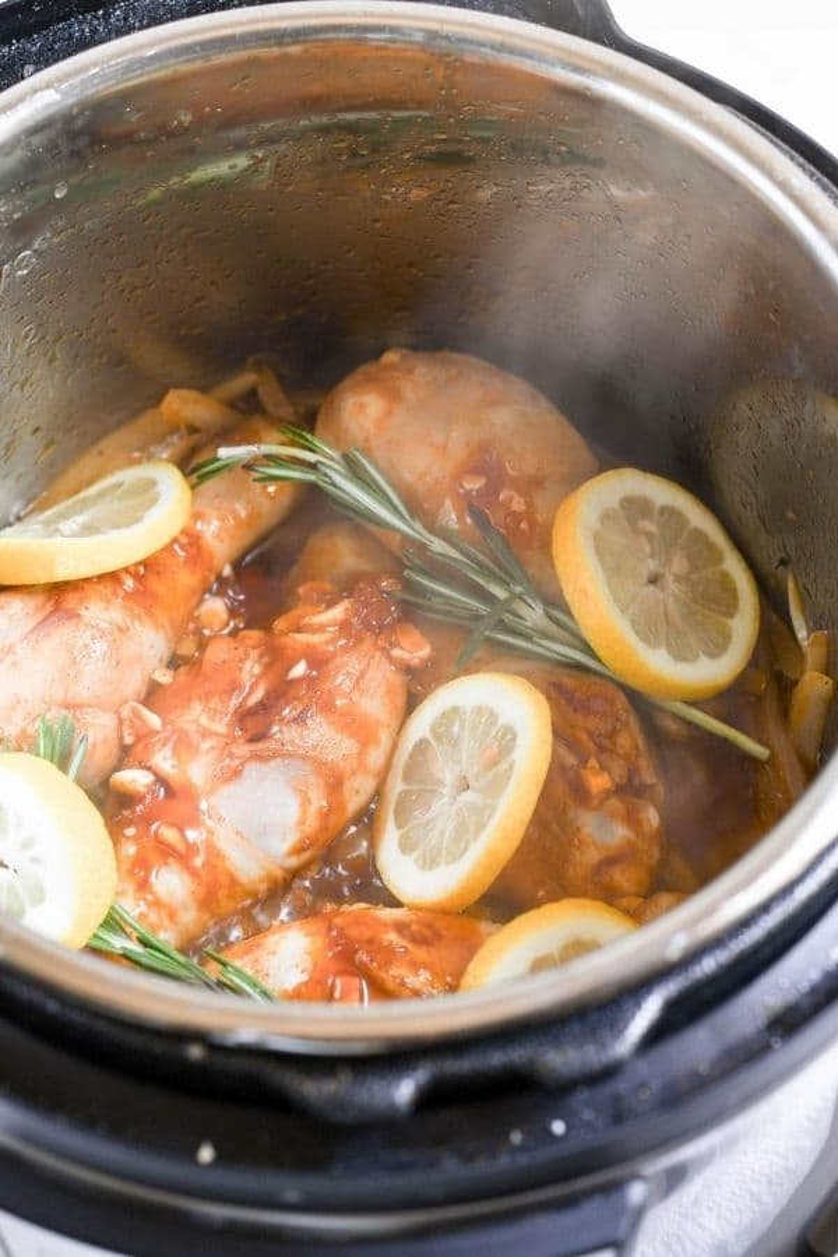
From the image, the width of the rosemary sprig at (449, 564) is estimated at 0.030 meters.
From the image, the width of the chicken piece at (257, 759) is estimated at 0.056 meters.
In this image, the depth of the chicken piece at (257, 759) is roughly 0.454 meters.
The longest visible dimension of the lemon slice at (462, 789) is 0.059 meters.
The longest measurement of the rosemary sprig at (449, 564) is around 0.166 meters.
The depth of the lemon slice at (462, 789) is 0.437 meters.
